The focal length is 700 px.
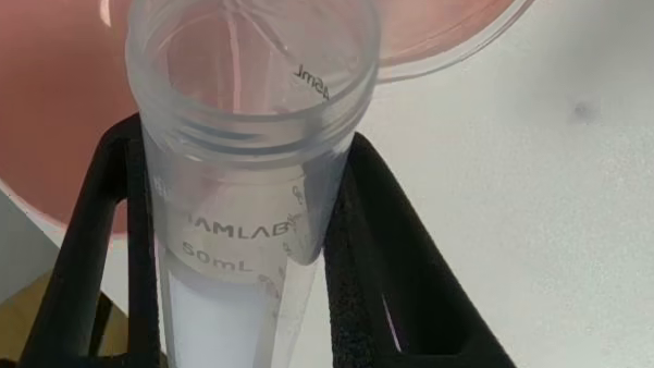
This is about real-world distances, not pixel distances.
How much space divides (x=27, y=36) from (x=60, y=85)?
1.04 inches

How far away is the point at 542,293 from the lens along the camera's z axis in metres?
0.290

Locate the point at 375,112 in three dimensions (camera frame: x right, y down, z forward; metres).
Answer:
(0.018, -0.028, 0.286)

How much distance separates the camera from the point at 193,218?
10.8 centimetres

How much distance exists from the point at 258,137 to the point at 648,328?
228 mm

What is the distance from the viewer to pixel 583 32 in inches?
9.70

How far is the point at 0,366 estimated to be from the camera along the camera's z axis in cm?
115.4

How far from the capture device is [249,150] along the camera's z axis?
9.6 centimetres

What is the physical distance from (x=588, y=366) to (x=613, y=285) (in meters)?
0.037

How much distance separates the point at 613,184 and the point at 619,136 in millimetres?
17

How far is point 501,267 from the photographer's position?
0.956 ft

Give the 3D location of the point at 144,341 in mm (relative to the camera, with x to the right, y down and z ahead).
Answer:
(-21, 18, 80)

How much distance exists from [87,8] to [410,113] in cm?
14.9

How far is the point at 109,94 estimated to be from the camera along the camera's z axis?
31.2 cm

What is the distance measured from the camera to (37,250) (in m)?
0.771

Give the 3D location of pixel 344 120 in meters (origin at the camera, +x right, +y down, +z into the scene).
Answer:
(0.002, -0.009, 0.099)

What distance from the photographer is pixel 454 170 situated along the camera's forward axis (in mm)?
283

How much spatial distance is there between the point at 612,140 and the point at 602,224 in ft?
0.103
